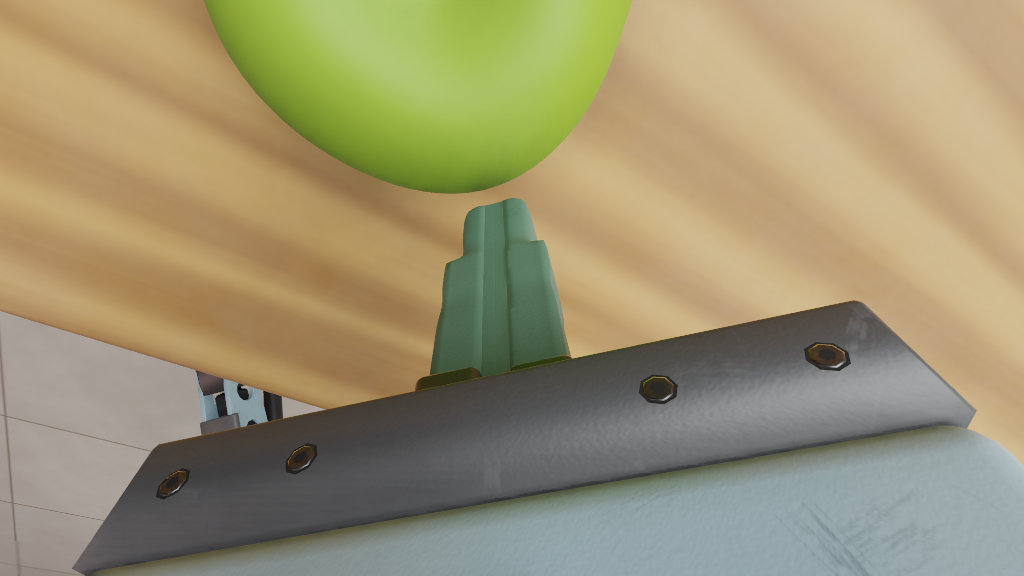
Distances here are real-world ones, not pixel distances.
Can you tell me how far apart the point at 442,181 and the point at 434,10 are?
4.3cm

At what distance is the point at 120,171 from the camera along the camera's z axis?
19.6cm

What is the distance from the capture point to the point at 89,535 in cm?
195.6

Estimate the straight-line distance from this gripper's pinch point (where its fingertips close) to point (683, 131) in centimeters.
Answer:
9.9

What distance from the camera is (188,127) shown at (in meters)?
0.186

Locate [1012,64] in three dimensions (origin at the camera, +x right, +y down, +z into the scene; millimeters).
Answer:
(201, -90, 183)

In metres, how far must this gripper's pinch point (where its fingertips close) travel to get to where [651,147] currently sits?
0.089

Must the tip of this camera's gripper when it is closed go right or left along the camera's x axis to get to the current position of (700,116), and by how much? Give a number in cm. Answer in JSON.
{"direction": "right", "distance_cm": 8.2}

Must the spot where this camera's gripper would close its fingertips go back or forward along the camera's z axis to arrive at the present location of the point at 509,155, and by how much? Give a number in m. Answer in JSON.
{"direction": "back", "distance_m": 0.024}

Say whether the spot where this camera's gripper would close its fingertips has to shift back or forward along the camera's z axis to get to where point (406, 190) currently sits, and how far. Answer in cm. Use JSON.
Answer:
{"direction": "forward", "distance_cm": 5.4}

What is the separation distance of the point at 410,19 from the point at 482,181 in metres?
0.045

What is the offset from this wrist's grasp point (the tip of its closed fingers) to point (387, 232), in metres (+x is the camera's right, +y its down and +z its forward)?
(-0.056, -0.007, 0.067)

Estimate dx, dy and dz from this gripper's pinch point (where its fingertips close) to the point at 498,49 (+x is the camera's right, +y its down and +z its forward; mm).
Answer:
(0, -38, -41)

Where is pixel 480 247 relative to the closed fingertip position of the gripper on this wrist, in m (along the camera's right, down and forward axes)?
(-0.005, 0.009, -0.027)

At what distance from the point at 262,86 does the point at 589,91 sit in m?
0.085

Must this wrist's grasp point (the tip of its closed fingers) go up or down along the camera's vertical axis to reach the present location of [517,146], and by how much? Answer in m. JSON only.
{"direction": "up", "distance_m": 0.019}

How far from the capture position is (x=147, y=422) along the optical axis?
1535 millimetres

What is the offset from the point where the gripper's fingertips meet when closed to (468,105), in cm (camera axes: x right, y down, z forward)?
(-0.8, -2.6, -3.6)

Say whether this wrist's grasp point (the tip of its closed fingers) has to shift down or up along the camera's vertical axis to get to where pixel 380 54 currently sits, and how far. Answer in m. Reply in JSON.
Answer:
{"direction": "up", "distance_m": 0.036}

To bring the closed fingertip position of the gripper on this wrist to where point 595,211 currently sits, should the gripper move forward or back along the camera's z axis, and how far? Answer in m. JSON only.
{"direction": "forward", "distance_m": 0.064}
